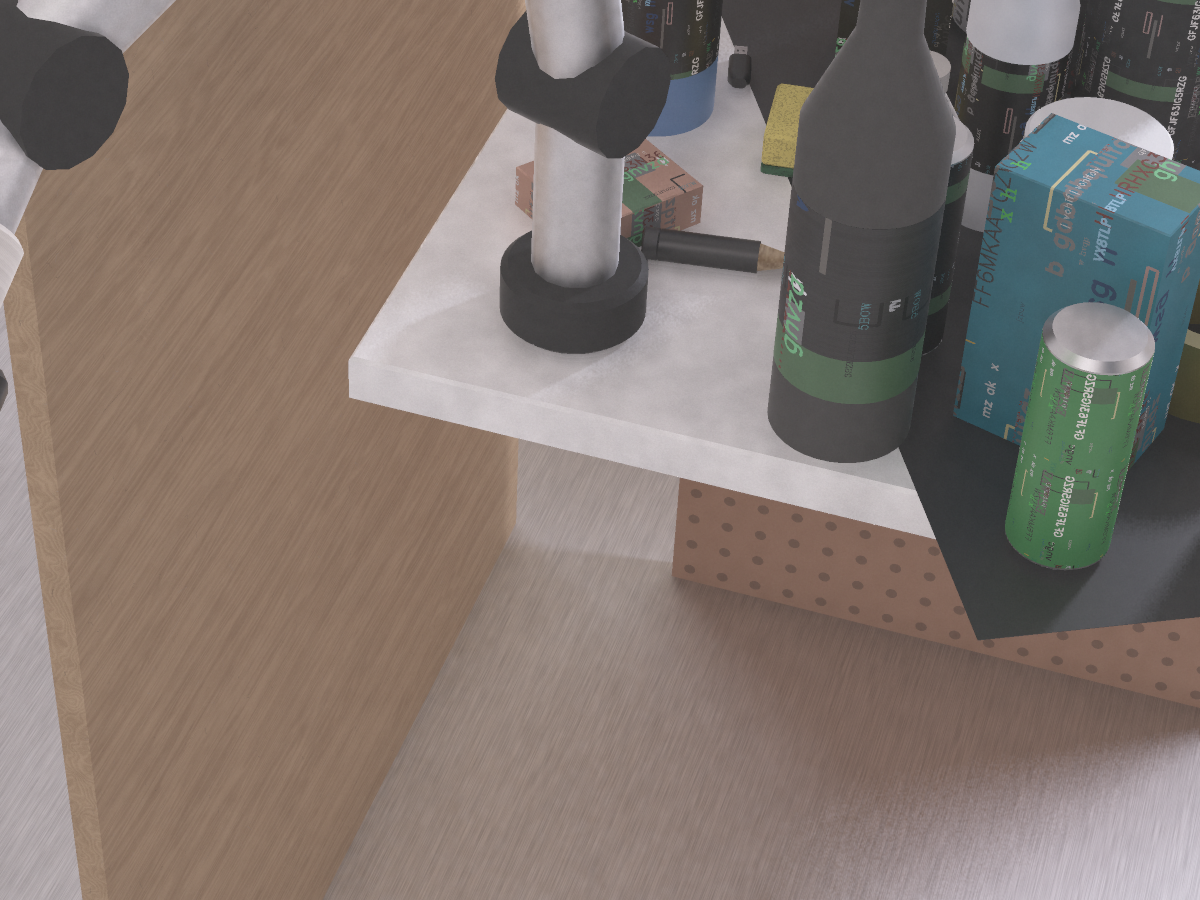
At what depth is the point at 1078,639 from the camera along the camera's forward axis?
8.298 feet

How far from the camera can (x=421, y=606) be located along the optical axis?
2.409 metres

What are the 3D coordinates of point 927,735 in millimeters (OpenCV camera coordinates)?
(307, 268, 2494)

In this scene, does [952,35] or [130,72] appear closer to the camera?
[130,72]

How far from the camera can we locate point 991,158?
1.505 meters

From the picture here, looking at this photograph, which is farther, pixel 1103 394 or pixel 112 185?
pixel 112 185

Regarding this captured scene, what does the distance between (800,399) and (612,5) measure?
222mm

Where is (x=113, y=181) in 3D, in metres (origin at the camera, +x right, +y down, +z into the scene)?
(-0.279, -0.154, 1.524)

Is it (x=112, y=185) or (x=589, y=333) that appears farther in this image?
(x=112, y=185)

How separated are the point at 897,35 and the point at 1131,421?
0.705 ft

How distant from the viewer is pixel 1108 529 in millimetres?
1313

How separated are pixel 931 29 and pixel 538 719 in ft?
3.453

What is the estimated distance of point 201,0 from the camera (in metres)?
1.587

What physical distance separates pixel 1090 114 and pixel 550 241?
30.5 cm

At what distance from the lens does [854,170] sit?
49.64 inches

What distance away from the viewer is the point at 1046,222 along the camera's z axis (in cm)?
130.5

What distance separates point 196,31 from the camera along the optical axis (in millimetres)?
1591

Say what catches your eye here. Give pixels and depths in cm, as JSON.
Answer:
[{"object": "box", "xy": [1076, 250], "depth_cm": 130.3}, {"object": "plug", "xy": [739, 68], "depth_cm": 163.7}]
